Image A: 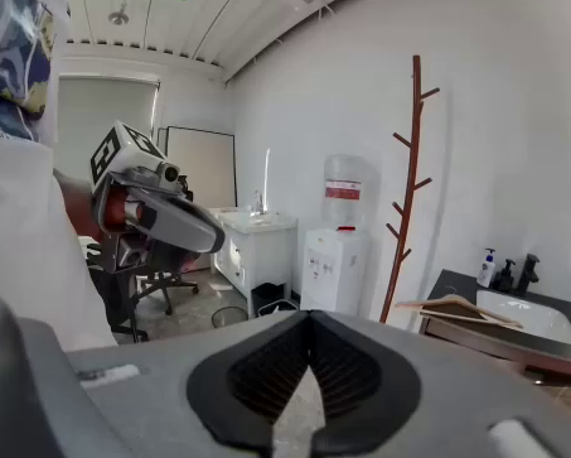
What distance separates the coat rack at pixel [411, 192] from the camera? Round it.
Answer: Approx. 0.65 meters
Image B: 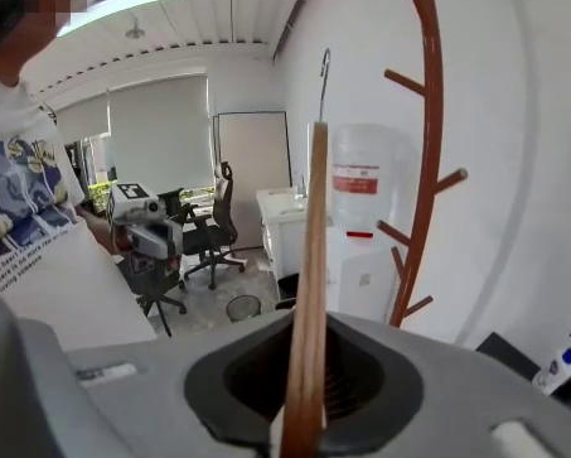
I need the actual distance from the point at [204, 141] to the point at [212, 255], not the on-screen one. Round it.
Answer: Approx. 1.81 meters
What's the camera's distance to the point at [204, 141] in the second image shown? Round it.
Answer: Approx. 2.71 meters
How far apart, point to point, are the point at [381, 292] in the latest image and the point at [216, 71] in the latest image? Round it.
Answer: Approx. 3.45 meters
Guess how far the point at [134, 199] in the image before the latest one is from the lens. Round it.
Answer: Approx. 0.15 meters
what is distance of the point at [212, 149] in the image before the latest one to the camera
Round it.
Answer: Approx. 2.43 meters
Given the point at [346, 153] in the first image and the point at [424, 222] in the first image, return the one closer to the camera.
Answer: The point at [424, 222] in the first image
